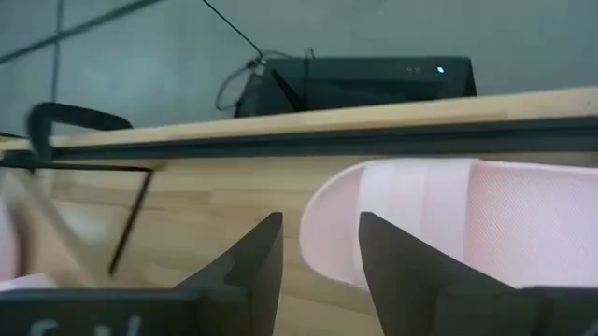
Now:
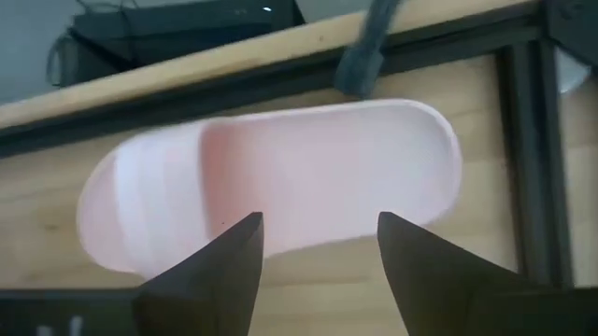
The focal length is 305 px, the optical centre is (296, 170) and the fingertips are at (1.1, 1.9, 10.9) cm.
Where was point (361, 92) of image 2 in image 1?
out of view
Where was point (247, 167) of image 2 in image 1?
[486, 210]
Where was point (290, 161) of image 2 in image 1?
[534, 214]
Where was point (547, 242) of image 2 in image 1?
out of view
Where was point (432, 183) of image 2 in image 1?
out of view
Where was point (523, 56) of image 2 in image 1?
out of view
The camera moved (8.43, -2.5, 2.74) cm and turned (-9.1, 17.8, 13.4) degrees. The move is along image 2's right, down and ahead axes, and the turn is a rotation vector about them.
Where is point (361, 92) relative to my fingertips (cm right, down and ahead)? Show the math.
Match in image 1: out of view, so can't triangulate
Estimated depth ≈ 17.8 cm
Right of the camera = (x - centre x) · depth / focal length = (361 - 296) · 17.8 / 305 = 3.8 cm
Down from the camera = (y - centre y) · depth / focal length = (92 - 170) · 17.8 / 305 = -4.6 cm
Offset = (right, down, depth) - fingertips = (3.8, -4.6, 17.8) - (1.1, 1.9, 10.9) = (2.7, -6.5, 6.9) cm
If I closed now, would that point be between the fingertips? no
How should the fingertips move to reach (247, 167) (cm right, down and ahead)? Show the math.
Match in image 1: (486, 210)
Lens distortion: small
With the camera's turn undone = (486, 210) rotated by (9.1, -17.8, -13.4) degrees = (372, 130)
Disparity in x = 372 - 247 = 125 px
Pixels from centre = 372 - 296 = 76 px
Depth = (focal length · move right - pixels from centre · move ahead) / disparity = (305 · 8.43 - 76 · 2.74) / 125 = (2571.15 - 208.24) / 125 = 2362.91 / 125 = 18.9 cm
Right of the camera = (x - centre x) · depth / focal length = (247 - 296) · 18.9 / 305 = -3.0 cm
Down from the camera = (y - centre y) · depth / focal length = (167 - 170) · 18.9 / 305 = -0.2 cm
Offset = (right, down, depth) - fingertips = (-3.0, -0.2, 18.9) - (1.1, 1.9, 10.9) = (-4.1, -2.1, 8.0) cm
If I closed now, would that point be between the fingertips? no
